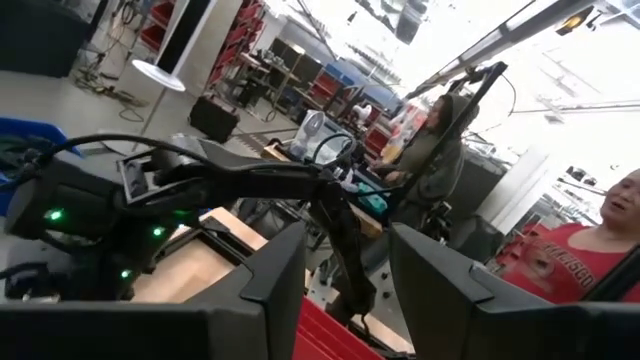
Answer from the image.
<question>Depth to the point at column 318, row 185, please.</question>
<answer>17.8 inches from the camera.</answer>
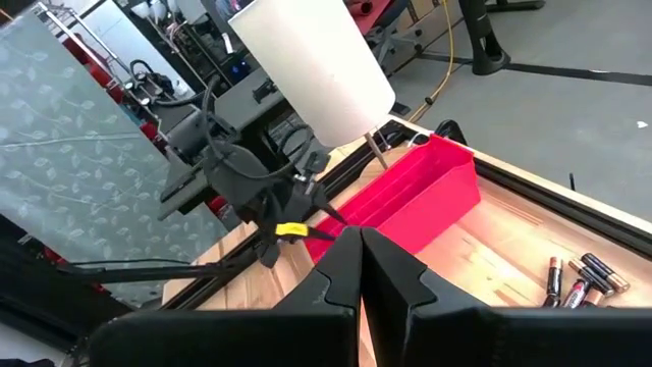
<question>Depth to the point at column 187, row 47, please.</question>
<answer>125.0 inches from the camera.</answer>
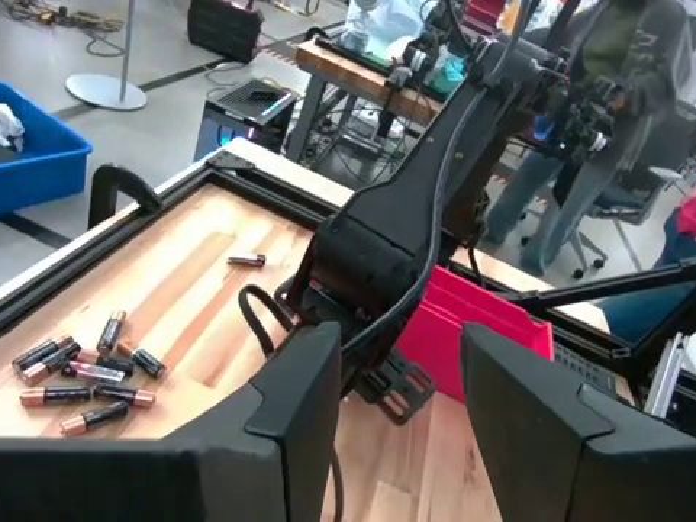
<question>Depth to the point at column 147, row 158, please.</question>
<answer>94.0 inches from the camera.</answer>
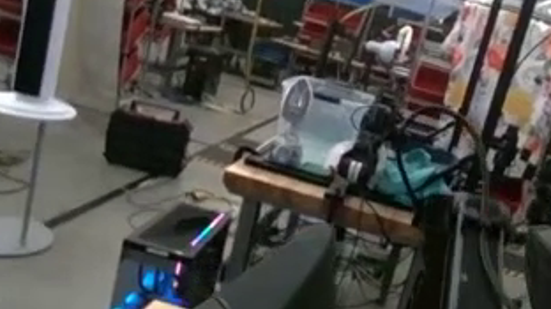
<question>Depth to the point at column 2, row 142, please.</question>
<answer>167.8 inches from the camera.</answer>
